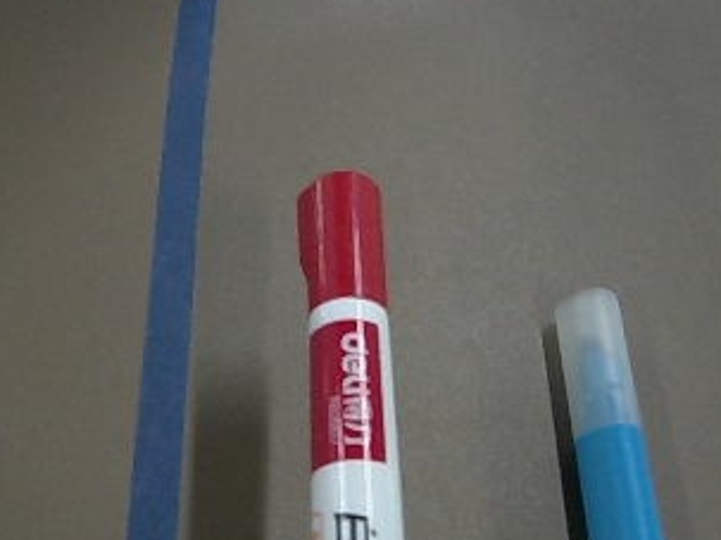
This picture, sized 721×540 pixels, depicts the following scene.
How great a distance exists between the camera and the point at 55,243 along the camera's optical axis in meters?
0.26

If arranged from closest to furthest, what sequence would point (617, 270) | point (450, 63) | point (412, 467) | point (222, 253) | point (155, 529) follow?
point (155, 529), point (412, 467), point (222, 253), point (617, 270), point (450, 63)

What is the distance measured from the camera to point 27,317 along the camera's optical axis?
24.3cm

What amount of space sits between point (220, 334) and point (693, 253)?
5.10 inches

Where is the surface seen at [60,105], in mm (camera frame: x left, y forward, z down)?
(77, 280, -42)

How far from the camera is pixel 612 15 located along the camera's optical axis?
0.34 metres

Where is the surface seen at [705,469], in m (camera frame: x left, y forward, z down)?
(-0.080, 0.259, 0.046)

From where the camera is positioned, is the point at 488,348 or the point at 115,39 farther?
the point at 115,39

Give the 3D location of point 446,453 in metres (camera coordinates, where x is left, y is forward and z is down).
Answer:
(-0.019, 0.247, 0.041)

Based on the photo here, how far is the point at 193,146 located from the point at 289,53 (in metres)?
0.04

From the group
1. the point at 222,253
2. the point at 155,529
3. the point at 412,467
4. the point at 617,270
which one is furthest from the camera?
the point at 617,270

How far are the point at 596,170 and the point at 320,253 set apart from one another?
12.4 cm

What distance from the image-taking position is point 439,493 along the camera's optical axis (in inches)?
9.48

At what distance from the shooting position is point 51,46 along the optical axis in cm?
29.1

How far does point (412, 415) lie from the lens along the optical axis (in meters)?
0.25

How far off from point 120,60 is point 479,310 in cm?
11.6

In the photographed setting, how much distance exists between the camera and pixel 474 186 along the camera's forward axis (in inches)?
11.57

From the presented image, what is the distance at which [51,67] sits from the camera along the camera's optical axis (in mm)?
286

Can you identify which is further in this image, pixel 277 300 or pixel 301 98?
pixel 301 98

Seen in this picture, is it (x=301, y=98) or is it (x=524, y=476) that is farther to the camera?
(x=301, y=98)

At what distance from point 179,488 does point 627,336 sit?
118mm

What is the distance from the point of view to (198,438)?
0.24 metres

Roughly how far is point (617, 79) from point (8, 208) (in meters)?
0.18
